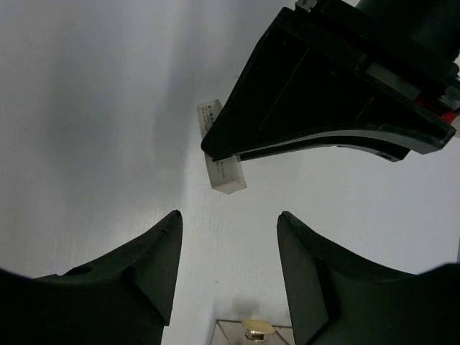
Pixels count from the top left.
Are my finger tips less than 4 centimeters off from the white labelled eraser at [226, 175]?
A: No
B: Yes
B
